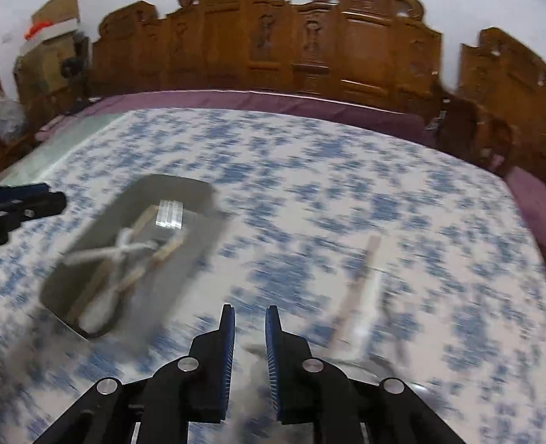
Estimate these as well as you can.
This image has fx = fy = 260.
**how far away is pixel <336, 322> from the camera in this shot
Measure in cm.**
Close to 22.8 cm.

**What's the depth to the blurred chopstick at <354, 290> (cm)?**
Its depth is about 25.4 cm.

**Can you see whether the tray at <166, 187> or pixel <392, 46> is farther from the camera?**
Pixel <392, 46>, by depth.

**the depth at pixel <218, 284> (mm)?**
Roughly 256 mm from the viewpoint.

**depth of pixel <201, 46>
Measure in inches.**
Its depth is about 44.2 in.

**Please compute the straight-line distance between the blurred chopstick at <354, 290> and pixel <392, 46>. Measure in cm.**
About 115.8 cm, straight-line.

